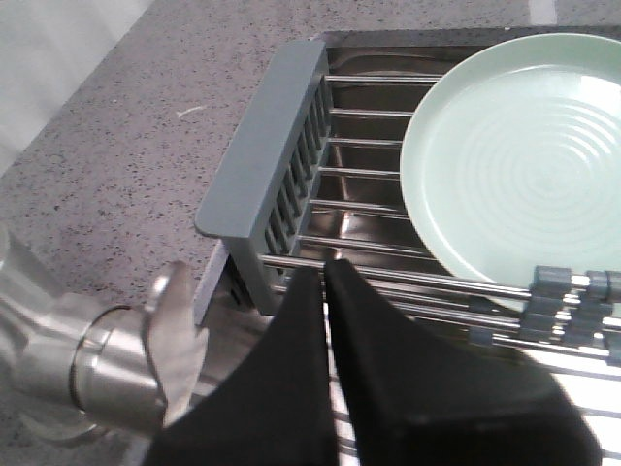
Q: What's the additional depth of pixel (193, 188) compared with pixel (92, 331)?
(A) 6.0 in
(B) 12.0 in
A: A
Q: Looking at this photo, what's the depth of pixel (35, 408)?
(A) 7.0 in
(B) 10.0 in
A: A
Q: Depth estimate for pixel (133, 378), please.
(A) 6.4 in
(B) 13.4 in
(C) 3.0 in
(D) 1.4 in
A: A
